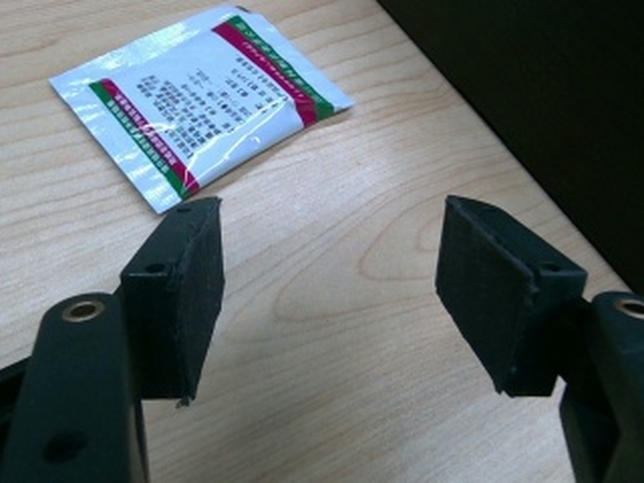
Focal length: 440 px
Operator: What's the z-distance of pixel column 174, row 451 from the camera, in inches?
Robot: Looks like 4.1 in.
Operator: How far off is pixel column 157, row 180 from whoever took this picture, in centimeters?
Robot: 13.3 cm or so.
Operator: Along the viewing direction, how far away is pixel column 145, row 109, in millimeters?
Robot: 143 mm from the camera.
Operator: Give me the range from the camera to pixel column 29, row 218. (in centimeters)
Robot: Around 12.5 cm.
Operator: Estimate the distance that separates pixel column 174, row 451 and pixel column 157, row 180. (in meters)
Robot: I get 0.077 m.
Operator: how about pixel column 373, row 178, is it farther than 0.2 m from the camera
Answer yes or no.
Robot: No
